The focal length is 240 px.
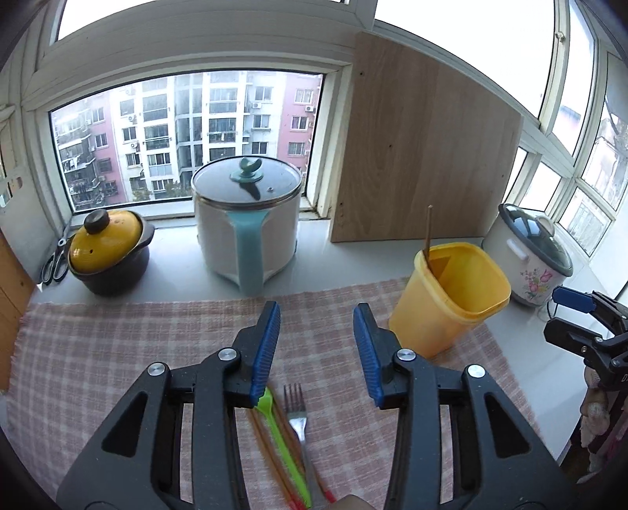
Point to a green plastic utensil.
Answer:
[286, 455]

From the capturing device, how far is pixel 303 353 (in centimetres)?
30.4

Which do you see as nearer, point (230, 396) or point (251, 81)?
point (230, 396)

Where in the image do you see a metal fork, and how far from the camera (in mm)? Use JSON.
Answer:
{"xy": [298, 412], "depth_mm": 240}

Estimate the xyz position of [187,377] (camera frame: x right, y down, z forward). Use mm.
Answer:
(-46, 46, 68)

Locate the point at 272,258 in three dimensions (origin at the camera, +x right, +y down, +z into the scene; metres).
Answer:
(-0.064, 0.016, 0.358)

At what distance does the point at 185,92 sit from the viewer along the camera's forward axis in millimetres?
343

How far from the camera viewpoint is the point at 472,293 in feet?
1.058

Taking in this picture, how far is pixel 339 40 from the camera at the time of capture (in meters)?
0.294

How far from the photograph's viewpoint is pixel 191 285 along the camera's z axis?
0.356 meters

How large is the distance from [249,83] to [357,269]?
41.4 centimetres

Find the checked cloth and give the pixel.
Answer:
[117, 353]

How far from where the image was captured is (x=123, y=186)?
0.414m

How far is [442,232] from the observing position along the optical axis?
0.569 metres

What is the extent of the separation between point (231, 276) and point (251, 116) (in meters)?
0.315

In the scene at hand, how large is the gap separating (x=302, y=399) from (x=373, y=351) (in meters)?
0.232

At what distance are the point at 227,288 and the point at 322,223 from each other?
10.46 inches

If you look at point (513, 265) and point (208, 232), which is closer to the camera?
point (208, 232)

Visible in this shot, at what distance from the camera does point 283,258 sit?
0.388 metres

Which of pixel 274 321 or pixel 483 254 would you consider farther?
pixel 483 254
